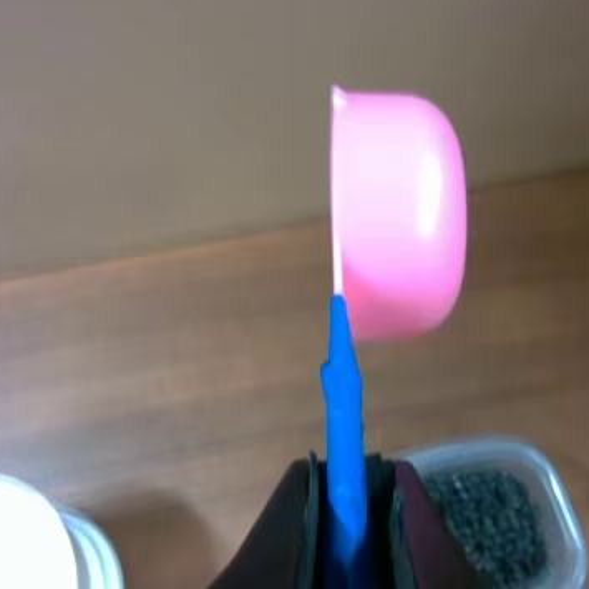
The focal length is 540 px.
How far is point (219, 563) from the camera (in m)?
0.425
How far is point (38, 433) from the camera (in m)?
0.482
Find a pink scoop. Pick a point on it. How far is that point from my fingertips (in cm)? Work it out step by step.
Where the fingertips would meet: pixel (353, 487), depth ≈ 9.5 cm
Pink scoop: pixel (399, 184), depth ≈ 13.3 cm
Ahead = object depth − fingertip depth = 13.3 − 9.5 = 3.8 cm
Right of the fingertips ≈ 1.1 cm
Down from the fingertips ≈ -6.1 cm
Straight-line distance = √(ahead² + right² + down²) = √(3.8² + 1.1² + (-6.1)²) = 7.3 cm
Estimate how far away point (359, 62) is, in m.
0.441
